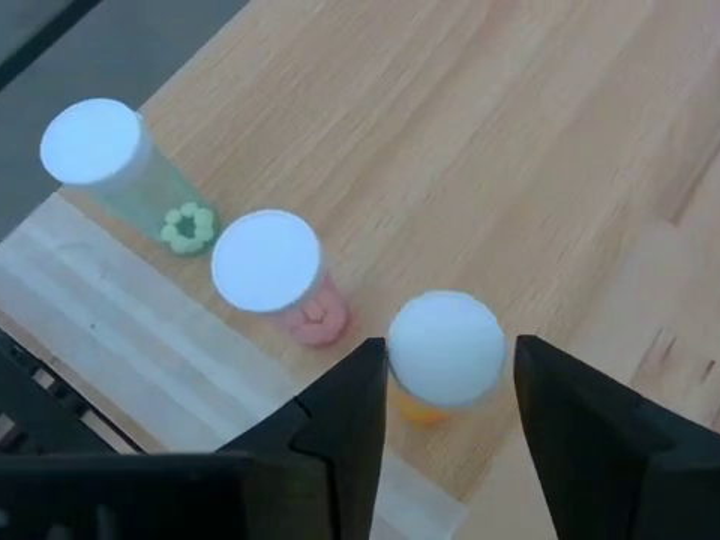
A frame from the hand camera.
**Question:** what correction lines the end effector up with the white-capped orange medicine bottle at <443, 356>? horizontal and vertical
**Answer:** Left by 0.002 m, up by 0.005 m.

